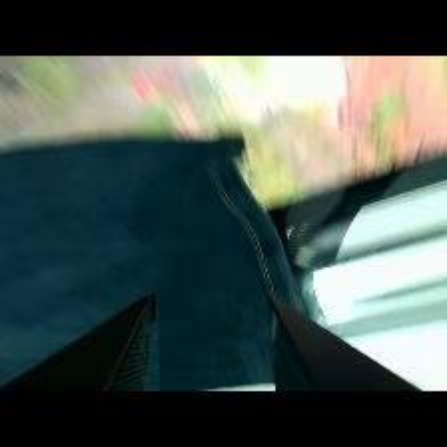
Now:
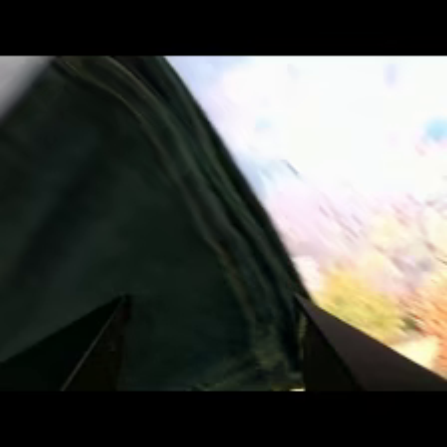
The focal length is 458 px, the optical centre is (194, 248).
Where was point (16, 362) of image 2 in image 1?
on the gripper
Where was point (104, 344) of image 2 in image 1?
on the gripper
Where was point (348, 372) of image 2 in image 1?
on the gripper
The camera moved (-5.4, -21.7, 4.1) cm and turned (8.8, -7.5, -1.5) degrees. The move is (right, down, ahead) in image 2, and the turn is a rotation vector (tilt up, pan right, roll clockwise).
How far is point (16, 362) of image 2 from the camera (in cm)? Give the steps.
Same point in image 1: it moves with the camera, so can't triangulate
Estimated depth ≈ 11.3 cm
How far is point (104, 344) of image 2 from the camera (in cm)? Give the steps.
Same point in image 1: it moves with the camera, so can't triangulate
Estimated depth ≈ 13.7 cm
